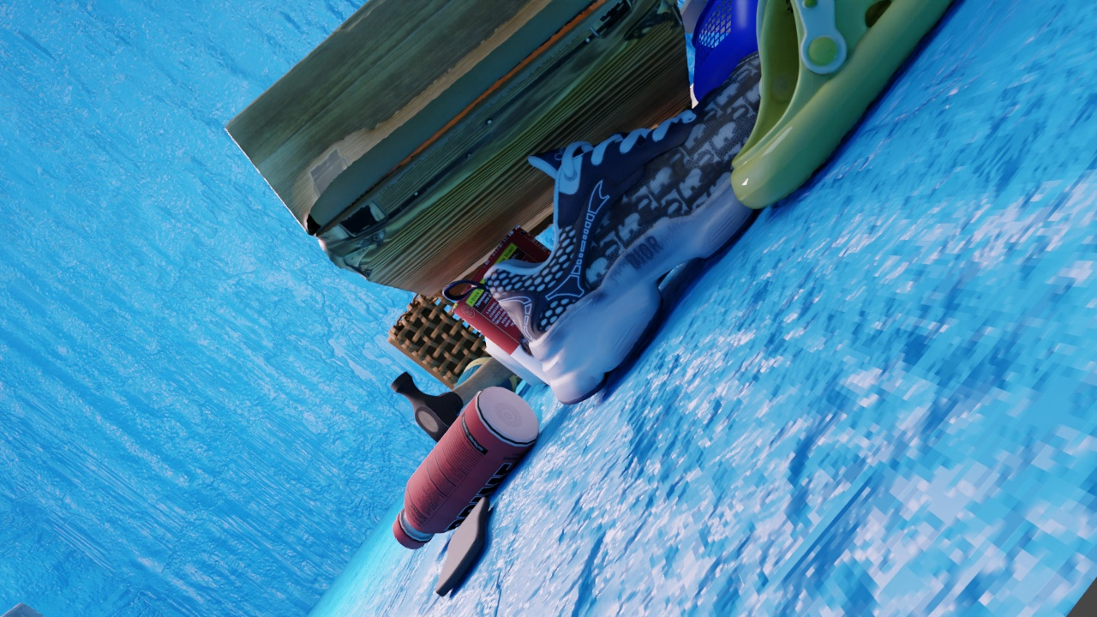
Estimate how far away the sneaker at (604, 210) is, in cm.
51.0
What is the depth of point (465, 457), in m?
0.643
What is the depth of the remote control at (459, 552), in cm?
55.4
